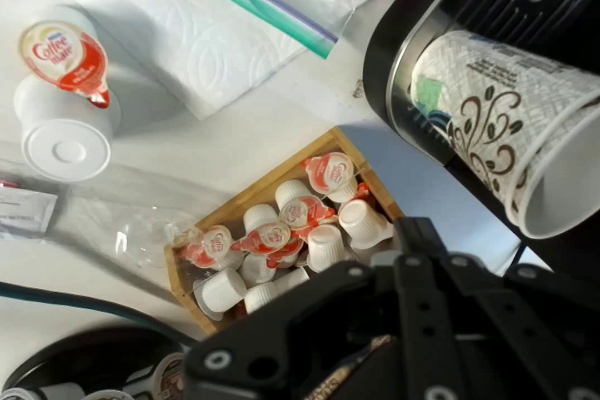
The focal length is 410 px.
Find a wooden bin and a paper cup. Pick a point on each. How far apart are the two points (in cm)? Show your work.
Wooden bin: at (333, 142), depth ~ 32.0 cm
Paper cup: at (553, 131), depth ~ 18.1 cm
Gap across the image ~ 10.0 cm
Depth gap = 32.0 - 18.1 = 13.9 cm
Distance = sqrt(gap across the image**2 + depth gap**2) = sqrt(10.0**2 + 13.9**2) = 17.1 cm
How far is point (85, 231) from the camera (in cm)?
28.4
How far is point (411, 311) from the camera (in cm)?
9.5
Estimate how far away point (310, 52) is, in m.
0.274
